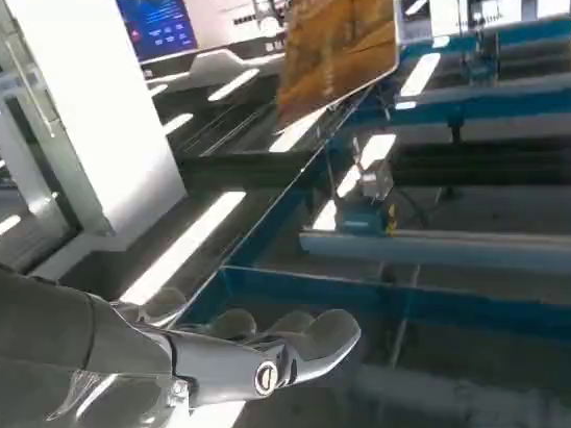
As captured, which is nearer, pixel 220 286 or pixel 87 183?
pixel 220 286

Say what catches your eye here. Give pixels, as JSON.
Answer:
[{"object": "card", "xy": [339, 38]}]

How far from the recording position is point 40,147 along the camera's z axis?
3.172 metres

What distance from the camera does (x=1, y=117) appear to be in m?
3.095

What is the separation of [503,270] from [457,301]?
0.364 metres

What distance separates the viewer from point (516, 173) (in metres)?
2.983

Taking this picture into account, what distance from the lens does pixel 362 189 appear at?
2237mm

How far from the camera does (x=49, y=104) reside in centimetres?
282.8

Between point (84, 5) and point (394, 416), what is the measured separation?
3087mm

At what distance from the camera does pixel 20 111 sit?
3055 mm

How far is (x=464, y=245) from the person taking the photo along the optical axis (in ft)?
7.417

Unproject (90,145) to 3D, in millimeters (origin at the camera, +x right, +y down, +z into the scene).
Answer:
(-1377, -485, 3032)

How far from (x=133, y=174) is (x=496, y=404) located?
2748 mm

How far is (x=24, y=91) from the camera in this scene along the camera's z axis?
2.847 m

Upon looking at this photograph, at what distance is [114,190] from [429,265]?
220.6 centimetres

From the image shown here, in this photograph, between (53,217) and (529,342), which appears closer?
(529,342)

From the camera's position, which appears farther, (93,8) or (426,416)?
(93,8)

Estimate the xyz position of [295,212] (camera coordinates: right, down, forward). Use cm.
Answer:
(5.3, -0.7, 294.3)
